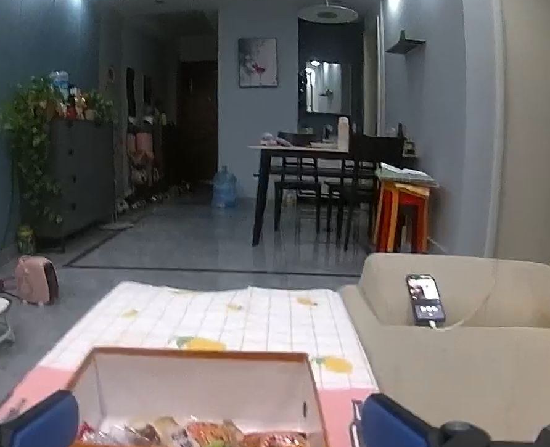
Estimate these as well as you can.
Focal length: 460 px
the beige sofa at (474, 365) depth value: 0.80 metres
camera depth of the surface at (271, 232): 3.97 metres
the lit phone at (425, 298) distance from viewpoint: 1.06 metres
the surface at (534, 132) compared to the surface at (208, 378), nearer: the surface at (208, 378)
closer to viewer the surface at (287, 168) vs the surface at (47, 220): the surface at (47, 220)
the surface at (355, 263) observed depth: 3.10 metres
